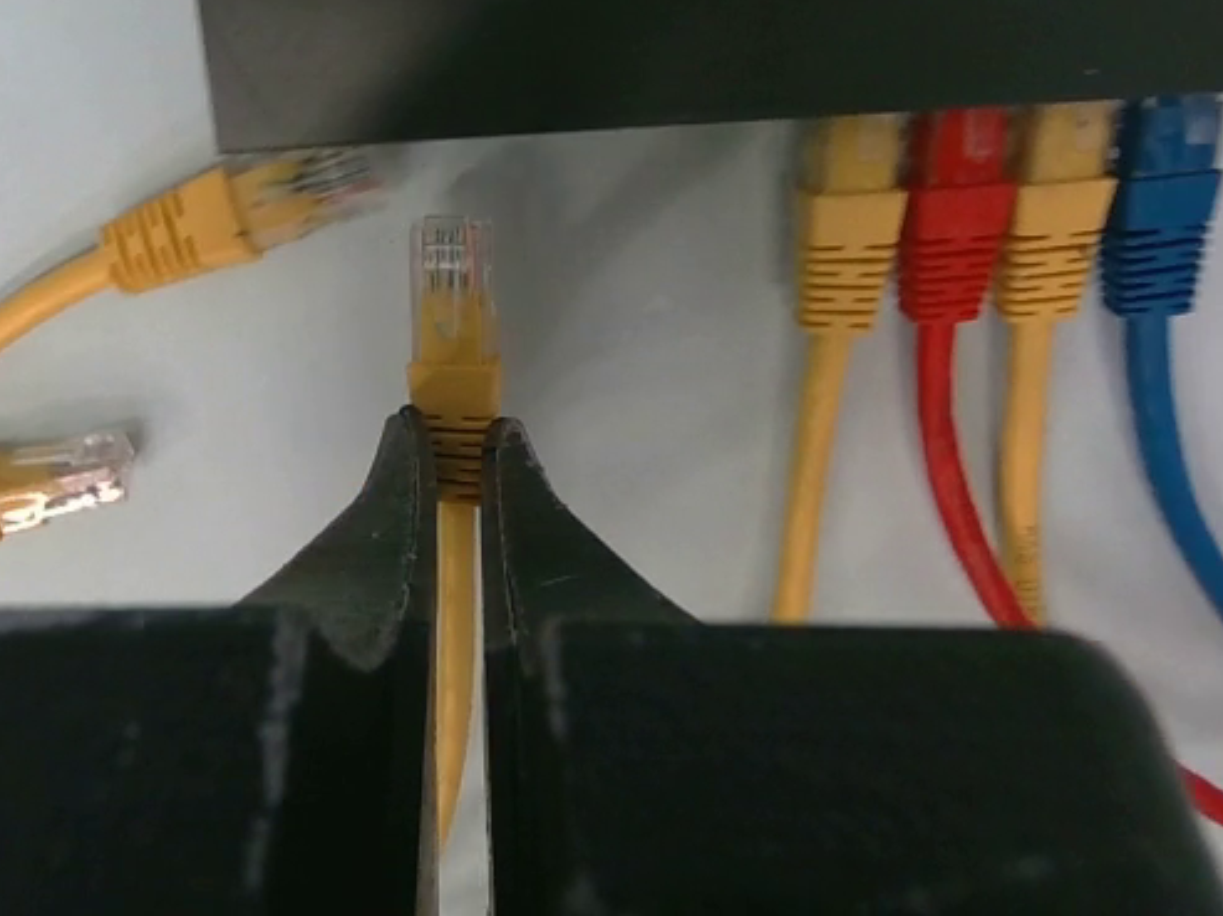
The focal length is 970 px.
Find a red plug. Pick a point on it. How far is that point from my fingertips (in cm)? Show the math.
Where the fingertips would meet: pixel (464, 440), depth ≈ 14.9 cm
Red plug: pixel (961, 187), depth ≈ 14.1 cm
Ahead = object depth - fingertip depth = 14.1 - 14.9 = -0.8 cm
Right of the fingertips ≈ 7.3 cm
Down from the fingertips ≈ -3.8 cm
Distance = sqrt(ahead^2 + right^2 + down^2) = sqrt((-0.8)^2 + 7.3^2 + (-3.8)^2) = 8.3 cm
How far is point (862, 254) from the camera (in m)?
0.145
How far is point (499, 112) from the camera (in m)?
0.126
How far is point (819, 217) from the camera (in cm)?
14.4
